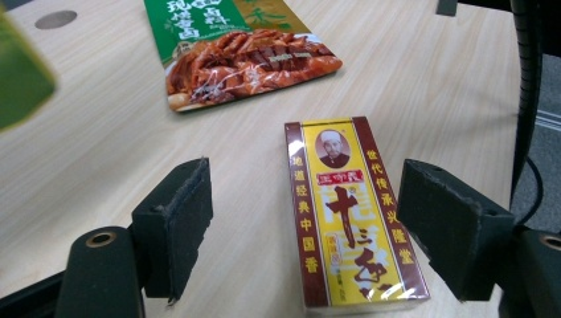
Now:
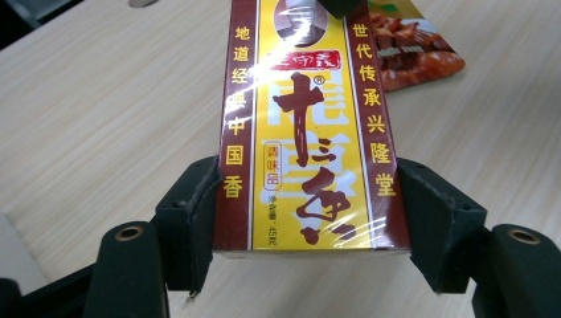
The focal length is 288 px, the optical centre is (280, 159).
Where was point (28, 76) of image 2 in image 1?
out of view
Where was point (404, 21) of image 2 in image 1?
[296, 36]
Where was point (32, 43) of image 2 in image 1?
out of view
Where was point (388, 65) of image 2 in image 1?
[283, 67]
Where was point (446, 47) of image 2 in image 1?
[328, 52]
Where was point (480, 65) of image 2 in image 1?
[355, 65]
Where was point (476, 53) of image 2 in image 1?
[352, 57]
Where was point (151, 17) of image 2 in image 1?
[61, 37]
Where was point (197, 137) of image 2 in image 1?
[110, 137]
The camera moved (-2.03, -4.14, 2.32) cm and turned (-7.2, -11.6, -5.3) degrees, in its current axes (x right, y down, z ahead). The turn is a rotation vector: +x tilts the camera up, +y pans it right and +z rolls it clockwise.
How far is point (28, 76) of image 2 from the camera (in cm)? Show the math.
In image 1: out of view, so can't triangulate
Depth by eye ≈ 31.1 cm
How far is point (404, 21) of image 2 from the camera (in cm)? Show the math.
In image 1: (296, 36)
Lens distortion: small
Corrected for the turn = (296, 36) rotated by (7.2, 11.6, 5.3) degrees = (374, -10)
Parallax in y = -10 − 21 = -31 px
Pixels from centre = -10 − 159 = -169 px
Depth = (focal length × move down − pixels from centre × move ahead) ÷ parallax = (288 × (-4.14) − (-169) × 2.32) ÷ (-31) = (-1192.32 − (-392.08)) ÷ (-31) = -800.24 ÷ (-31) = 25.8 cm
